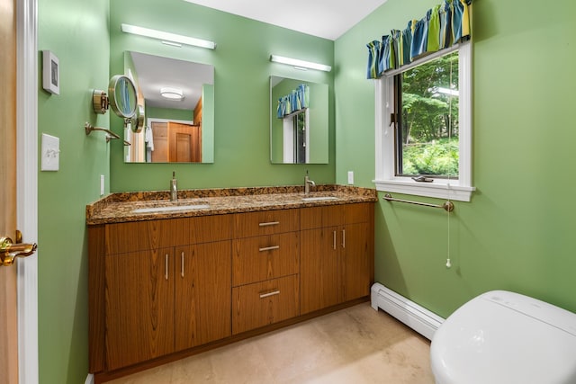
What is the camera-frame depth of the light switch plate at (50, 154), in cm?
86.5
